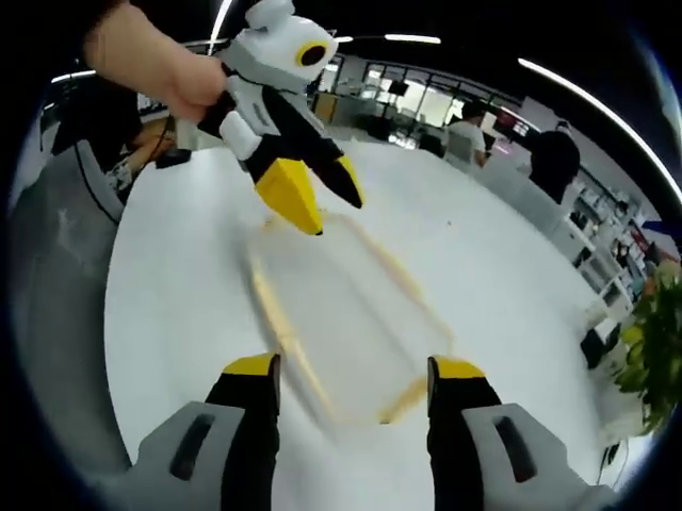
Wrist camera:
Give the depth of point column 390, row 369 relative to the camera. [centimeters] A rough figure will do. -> 19 cm
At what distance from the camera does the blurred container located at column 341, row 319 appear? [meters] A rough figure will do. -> 0.22 m
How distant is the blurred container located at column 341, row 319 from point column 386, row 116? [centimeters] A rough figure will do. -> 539 cm
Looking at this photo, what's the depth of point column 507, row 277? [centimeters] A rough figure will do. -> 35 cm
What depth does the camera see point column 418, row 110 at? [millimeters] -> 4322 mm
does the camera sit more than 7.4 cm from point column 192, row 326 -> yep
